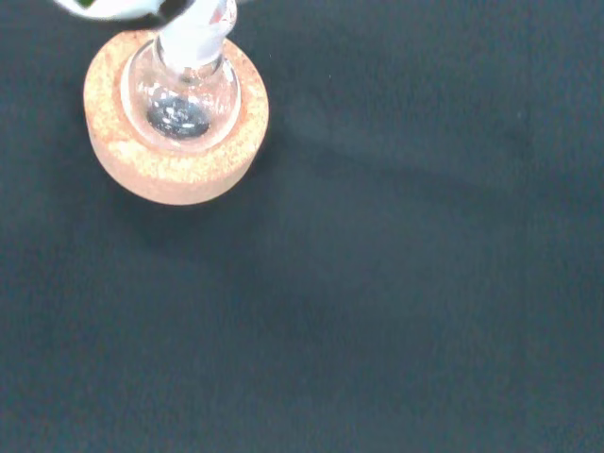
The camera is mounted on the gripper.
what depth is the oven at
Not in this picture

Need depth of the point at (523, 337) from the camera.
0.305 m

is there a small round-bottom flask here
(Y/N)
Y

